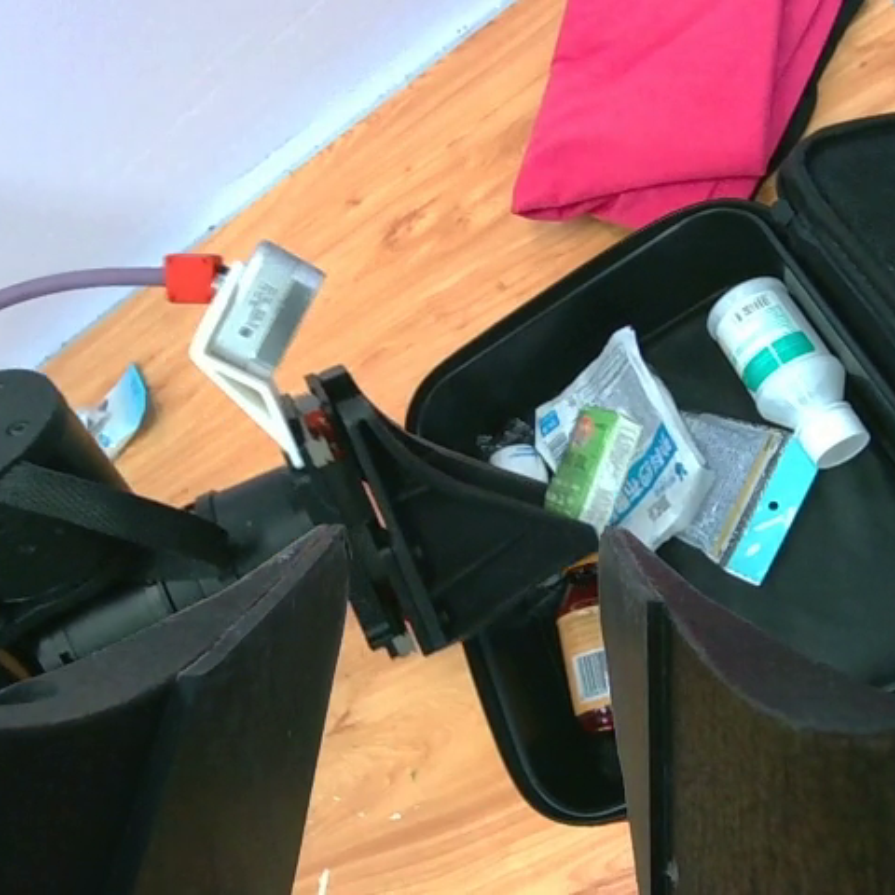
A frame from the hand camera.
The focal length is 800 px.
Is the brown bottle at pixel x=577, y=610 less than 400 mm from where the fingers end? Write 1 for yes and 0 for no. 1
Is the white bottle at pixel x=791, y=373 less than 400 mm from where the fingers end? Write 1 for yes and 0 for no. 1
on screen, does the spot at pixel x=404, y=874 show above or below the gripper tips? below
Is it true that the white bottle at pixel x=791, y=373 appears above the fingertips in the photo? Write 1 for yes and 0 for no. 1
